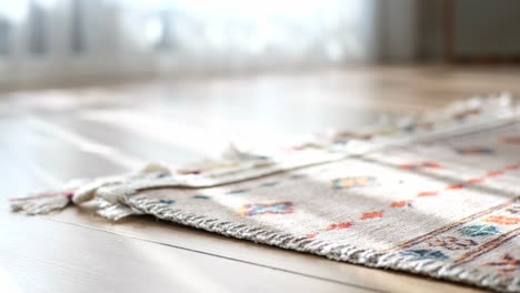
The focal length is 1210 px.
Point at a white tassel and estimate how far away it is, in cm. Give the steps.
Pixel: (41, 203)
Edge pixels: (11, 206), (69, 199)
Size in pixels = √((69 − 11)² + (206 − 199)²) = 58 px
True size ≈ 6.5 cm
Depth = focal length × true size / size in pixels = 1210 × 6.5 / 58 = 135.6 cm
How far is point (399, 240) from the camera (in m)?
1.148
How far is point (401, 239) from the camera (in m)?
1.152
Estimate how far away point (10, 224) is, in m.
1.264
